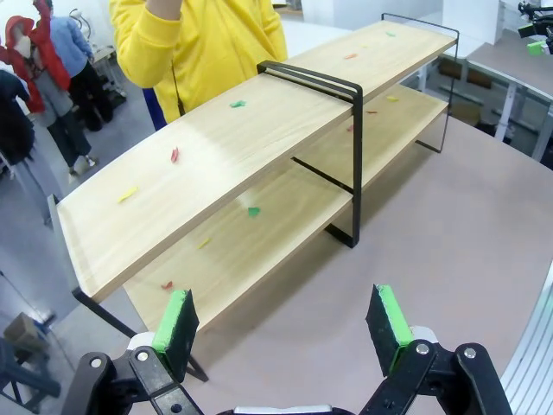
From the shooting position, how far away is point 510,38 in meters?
1.60

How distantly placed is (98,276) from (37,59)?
2.20m

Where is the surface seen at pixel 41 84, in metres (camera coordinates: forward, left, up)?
(1.644, 1.687, 0.912)

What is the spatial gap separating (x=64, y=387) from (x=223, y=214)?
144.0cm

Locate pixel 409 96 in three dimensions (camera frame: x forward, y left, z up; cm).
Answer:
(71.7, -34.0, 29.6)

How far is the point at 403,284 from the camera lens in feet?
1.89

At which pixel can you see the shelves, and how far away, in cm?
(260, 129), 38.9 cm

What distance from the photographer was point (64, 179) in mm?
2309

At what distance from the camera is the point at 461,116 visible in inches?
80.59

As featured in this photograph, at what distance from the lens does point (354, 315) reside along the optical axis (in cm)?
55.6

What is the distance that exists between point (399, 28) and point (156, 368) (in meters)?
0.76

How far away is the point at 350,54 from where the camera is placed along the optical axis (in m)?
0.51

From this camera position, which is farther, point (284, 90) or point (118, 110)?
point (118, 110)

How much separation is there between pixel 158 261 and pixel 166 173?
0.679 feet

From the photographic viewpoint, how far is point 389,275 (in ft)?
1.95

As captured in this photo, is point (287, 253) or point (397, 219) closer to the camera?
point (287, 253)

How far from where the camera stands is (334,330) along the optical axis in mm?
543

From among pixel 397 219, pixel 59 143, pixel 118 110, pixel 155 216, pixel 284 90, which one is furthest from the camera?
pixel 118 110
